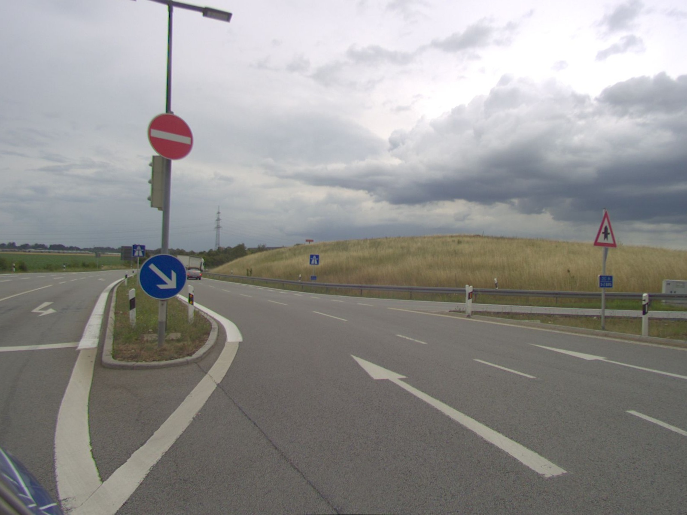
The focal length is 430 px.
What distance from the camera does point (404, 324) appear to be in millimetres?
12480

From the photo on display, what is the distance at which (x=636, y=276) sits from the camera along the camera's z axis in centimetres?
2519

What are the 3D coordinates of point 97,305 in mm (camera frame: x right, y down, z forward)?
(-9264, 1771, 16386)

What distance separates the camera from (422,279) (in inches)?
1258

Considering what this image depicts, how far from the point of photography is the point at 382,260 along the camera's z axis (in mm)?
47888

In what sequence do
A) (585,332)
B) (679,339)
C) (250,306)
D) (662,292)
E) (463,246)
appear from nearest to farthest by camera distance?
1. (679,339)
2. (585,332)
3. (250,306)
4. (662,292)
5. (463,246)

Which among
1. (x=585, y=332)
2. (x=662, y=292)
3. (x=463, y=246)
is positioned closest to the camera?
(x=585, y=332)

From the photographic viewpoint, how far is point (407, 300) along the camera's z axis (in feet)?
81.9

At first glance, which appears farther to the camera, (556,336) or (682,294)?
(682,294)

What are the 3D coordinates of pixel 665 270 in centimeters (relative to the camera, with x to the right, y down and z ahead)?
(1994, 79, 2604)

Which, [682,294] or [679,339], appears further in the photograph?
[682,294]

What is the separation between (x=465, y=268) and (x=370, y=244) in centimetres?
3147

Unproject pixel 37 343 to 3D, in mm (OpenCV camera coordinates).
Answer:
(-5911, 1626, 8415)

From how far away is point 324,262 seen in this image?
2043 inches

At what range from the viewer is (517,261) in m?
35.8

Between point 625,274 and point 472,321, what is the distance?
721 inches

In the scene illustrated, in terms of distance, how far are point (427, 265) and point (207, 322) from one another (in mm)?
28568

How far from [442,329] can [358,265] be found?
33271 mm

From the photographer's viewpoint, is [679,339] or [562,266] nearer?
[679,339]

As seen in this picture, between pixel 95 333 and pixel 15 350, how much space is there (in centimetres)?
207

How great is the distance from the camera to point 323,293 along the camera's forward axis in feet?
103

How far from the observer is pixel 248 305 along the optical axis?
1826 centimetres

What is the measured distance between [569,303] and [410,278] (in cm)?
1448
